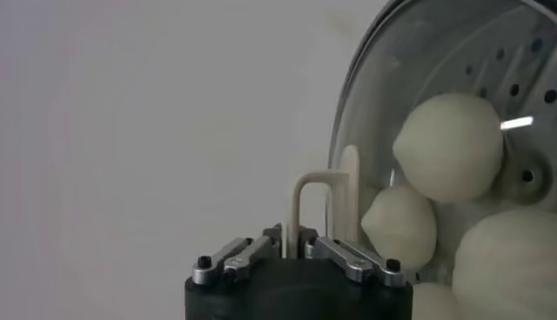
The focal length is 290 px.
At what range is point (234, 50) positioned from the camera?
51.6 cm

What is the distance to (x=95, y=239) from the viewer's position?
483 millimetres

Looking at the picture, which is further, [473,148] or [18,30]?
[18,30]

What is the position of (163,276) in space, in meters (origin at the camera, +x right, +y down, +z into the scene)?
(-0.198, 0.196, 0.483)

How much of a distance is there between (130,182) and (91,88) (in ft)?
0.586

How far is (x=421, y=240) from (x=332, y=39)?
42.4cm

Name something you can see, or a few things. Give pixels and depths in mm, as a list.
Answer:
- steamed baozi (448,148): 192 mm

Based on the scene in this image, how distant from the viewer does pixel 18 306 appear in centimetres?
46.5

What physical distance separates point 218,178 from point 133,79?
0.229 meters

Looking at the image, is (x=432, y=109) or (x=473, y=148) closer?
(x=473, y=148)

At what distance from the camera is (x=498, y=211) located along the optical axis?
187 mm

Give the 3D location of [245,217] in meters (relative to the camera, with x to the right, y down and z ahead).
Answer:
(-0.060, 0.099, 0.505)

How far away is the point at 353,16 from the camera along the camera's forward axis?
538 millimetres

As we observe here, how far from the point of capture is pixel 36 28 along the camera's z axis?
1.642 feet

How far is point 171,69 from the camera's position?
50.5 centimetres

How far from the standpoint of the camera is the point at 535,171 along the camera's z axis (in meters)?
0.163

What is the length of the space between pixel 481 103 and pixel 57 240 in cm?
61.2

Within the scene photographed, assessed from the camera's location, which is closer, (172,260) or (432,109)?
(432,109)
